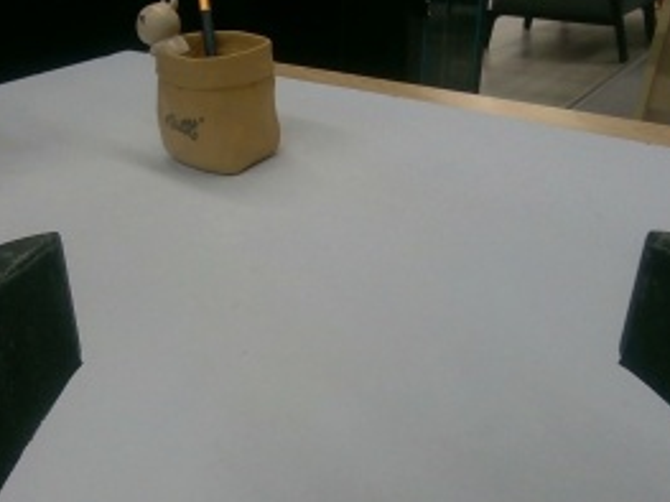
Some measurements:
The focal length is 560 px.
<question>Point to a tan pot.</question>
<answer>(217, 100)</answer>
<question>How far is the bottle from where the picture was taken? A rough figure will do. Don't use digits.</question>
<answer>No bottle in this image.</answer>
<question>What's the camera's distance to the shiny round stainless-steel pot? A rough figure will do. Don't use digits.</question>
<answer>Not in this picture.</answer>
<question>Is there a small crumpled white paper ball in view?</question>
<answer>No.</answer>
